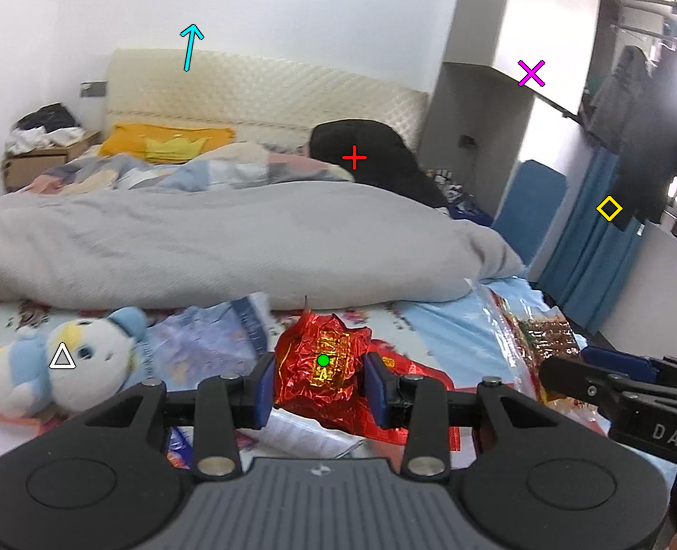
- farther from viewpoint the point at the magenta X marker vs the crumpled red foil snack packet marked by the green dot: the point at the magenta X marker
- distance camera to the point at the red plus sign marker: 1.209 m
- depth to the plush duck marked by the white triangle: 0.323 m
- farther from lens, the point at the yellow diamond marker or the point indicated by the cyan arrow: the point indicated by the cyan arrow
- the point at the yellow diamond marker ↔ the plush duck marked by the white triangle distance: 1.793 m
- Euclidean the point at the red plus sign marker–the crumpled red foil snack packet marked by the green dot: 1.158 m
